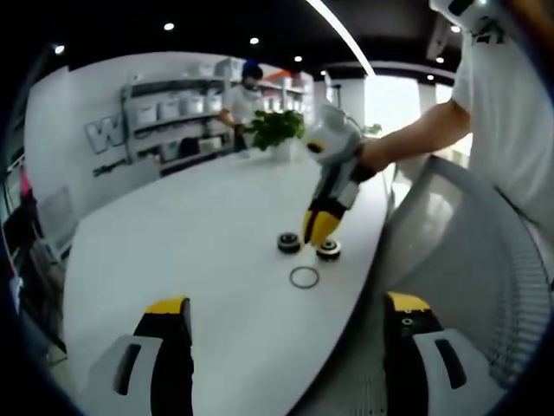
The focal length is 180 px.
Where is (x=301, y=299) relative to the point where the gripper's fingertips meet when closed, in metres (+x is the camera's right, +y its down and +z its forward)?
(0.021, 0.059, 0.116)

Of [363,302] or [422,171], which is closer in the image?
[363,302]

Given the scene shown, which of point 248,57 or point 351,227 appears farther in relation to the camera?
point 248,57

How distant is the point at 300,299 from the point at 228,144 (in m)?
2.975

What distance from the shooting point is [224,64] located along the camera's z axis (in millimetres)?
2013

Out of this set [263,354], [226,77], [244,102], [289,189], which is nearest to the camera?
[263,354]

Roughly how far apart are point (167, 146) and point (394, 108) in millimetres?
5208

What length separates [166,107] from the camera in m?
1.553

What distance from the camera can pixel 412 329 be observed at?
2.25 inches

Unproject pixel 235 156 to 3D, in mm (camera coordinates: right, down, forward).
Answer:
(-366, -427, 1312)

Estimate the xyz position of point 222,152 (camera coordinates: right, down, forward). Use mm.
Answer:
(-1011, -1017, 2842)

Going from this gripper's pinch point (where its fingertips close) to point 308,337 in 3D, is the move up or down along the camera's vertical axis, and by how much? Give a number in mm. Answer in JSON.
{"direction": "down", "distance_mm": 87}

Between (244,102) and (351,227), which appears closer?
(351,227)

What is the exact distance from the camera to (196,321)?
0.649 ft

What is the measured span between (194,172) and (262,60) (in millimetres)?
3600

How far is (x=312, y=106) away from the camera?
14.855 ft

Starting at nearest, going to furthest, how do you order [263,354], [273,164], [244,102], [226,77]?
[263,354] < [273,164] < [244,102] < [226,77]

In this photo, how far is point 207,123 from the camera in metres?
2.631

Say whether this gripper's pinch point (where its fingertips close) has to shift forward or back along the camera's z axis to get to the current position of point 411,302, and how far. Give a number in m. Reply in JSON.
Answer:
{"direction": "back", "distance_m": 0.036}

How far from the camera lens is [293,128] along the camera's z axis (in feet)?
2.936

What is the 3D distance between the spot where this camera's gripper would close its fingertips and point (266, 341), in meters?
0.113

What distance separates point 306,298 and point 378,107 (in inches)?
214.91

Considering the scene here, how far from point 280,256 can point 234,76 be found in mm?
2980

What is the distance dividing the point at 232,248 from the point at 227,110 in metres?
1.683

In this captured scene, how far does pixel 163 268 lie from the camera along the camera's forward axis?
0.288 m

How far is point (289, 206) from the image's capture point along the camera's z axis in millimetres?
490

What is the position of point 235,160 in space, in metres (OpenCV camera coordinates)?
(-0.320, -0.345, 1.154)
